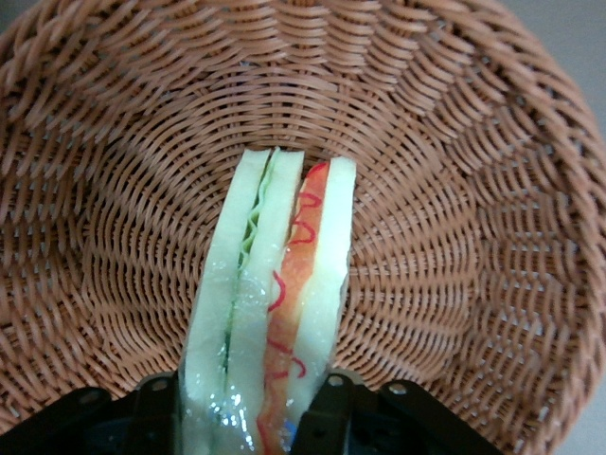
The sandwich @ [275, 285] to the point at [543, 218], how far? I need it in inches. 4.7 in
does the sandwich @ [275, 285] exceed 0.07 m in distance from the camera yes
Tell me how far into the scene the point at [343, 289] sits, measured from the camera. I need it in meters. 0.134 m
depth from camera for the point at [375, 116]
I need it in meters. 0.176 m
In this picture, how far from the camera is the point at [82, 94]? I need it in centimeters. 15.7 cm
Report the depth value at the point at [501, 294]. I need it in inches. 7.4 in
